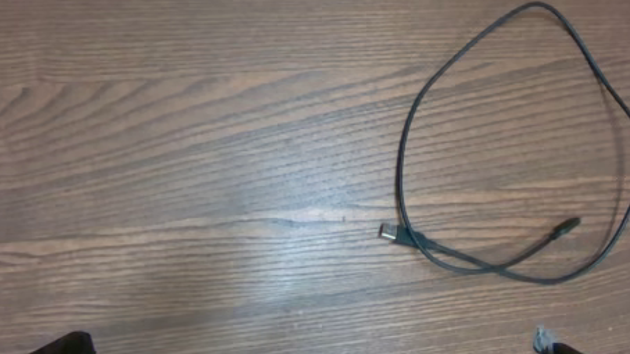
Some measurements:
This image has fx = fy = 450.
Query: At what distance from the camera does the soft pale glare @ x=246, y=222 appear?
A) 370 mm B) 221 mm
Result: A) 370 mm
Query: How much distance separates the camera from the surface at x=27, y=9?
A) 635 mm B) 378 mm
Result: B) 378 mm
Query: Please report the distance between the lens and the surface at x=314, y=175.
A) 595 mm B) 386 mm
Result: B) 386 mm
Query: What's the range from the camera to the surface at x=428, y=279?
A) 383 mm B) 202 mm
Result: A) 383 mm
Query: How far is the surface at x=27, y=9 away from the soft pale glare @ x=246, y=222?
A) 79 mm B) 445 mm C) 250 mm D) 141 mm
Result: C) 250 mm
